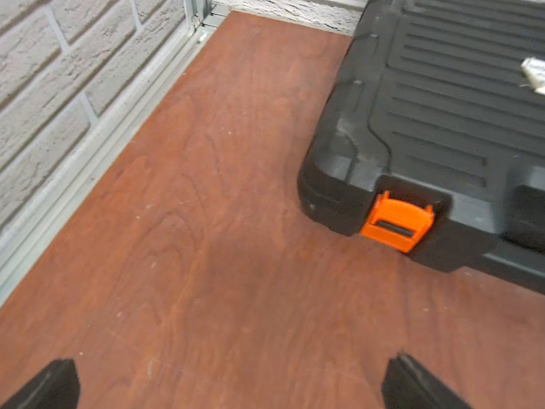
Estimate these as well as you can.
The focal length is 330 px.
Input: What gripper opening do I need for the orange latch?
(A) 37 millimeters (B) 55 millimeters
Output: (A)
